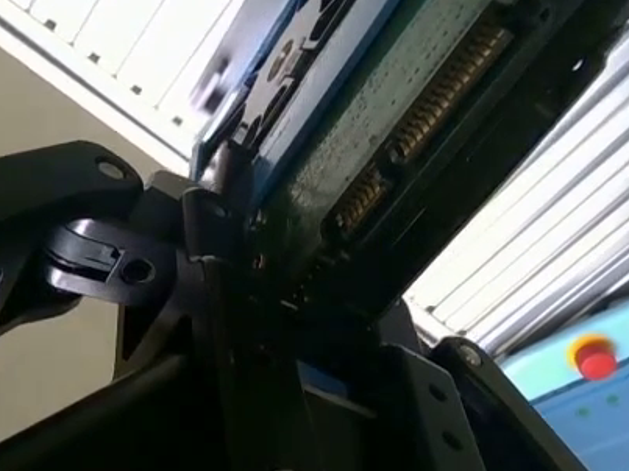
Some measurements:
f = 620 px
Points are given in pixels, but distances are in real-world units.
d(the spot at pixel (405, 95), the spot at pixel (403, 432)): 53 mm
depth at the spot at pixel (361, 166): 106 mm
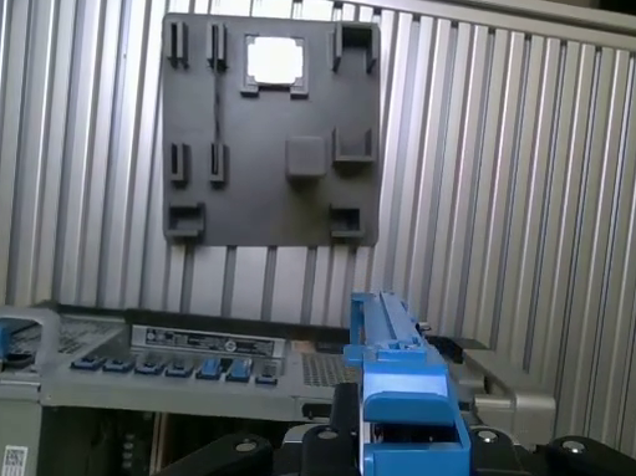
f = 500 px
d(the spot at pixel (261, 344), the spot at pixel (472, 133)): 299 mm
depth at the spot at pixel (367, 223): 489 mm
